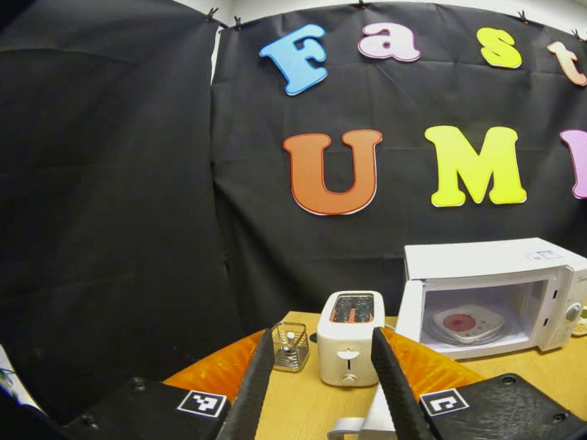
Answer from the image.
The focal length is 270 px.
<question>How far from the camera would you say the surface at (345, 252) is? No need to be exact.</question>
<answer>76 centimetres</answer>
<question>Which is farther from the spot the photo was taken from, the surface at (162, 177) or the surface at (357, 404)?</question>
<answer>The surface at (162, 177)</answer>
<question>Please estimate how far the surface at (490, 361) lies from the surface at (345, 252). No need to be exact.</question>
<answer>52 centimetres</answer>
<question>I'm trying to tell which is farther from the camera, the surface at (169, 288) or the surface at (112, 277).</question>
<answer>The surface at (169, 288)</answer>
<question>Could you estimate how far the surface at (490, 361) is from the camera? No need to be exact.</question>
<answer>35 centimetres</answer>
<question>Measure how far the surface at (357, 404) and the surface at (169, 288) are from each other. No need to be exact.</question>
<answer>59 centimetres</answer>
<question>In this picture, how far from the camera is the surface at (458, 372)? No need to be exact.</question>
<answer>8 centimetres</answer>
